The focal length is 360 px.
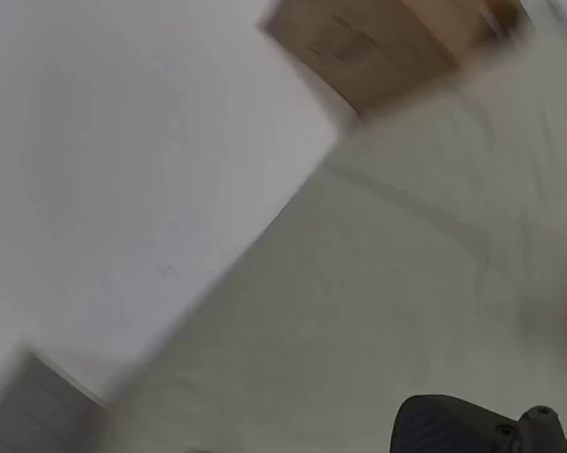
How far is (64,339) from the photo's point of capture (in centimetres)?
110.4

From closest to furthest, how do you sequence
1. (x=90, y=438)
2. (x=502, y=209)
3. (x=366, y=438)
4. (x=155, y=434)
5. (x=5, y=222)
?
1. (x=366, y=438)
2. (x=502, y=209)
3. (x=155, y=434)
4. (x=90, y=438)
5. (x=5, y=222)

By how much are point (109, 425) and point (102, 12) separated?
1314mm

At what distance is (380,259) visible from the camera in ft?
1.922

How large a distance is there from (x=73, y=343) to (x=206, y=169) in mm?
826

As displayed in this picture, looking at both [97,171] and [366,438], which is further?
[97,171]

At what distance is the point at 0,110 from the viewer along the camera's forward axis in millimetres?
917

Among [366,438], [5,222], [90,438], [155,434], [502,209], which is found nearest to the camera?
[366,438]

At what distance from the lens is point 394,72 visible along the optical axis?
3.198 ft

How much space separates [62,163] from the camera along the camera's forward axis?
1026 millimetres

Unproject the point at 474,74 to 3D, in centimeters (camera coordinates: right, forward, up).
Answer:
(50.6, 79.3, 37.5)

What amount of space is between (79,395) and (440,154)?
1.307 meters

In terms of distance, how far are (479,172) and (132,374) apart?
37.71 inches

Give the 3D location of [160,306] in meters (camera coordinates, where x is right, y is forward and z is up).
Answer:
(-0.436, 1.212, -0.294)

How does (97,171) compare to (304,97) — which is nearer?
(97,171)

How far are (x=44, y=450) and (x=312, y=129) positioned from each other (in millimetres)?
1386

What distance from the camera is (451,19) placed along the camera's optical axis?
2.494 feet

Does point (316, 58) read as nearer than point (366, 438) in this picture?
No

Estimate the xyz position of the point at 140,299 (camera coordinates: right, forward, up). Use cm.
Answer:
(-50.2, 118.2, -26.6)

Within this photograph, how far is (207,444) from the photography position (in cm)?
46.9

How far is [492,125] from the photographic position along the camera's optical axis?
594 millimetres

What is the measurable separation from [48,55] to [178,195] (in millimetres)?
697

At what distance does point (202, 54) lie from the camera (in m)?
1.137
